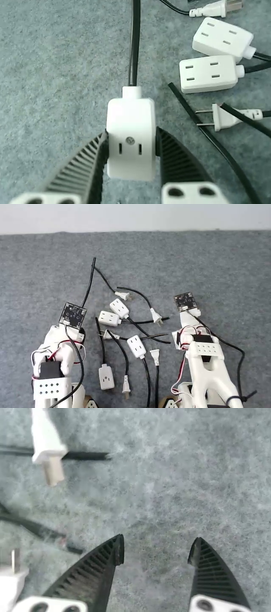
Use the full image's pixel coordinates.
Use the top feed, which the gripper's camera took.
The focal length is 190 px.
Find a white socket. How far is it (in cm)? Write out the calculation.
Location: (130, 115)
Opposite edges: (131, 86), (131, 179)
Apparent size = 179 - 86 = 93 px
Physical size ~ 6.0 cm
Distance from the camera = focal length * physical size / apparent size = 190 * 6.0 / 93 = 12.3 cm
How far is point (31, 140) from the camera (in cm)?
22.8
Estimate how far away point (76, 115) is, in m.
0.222
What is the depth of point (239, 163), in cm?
16.4
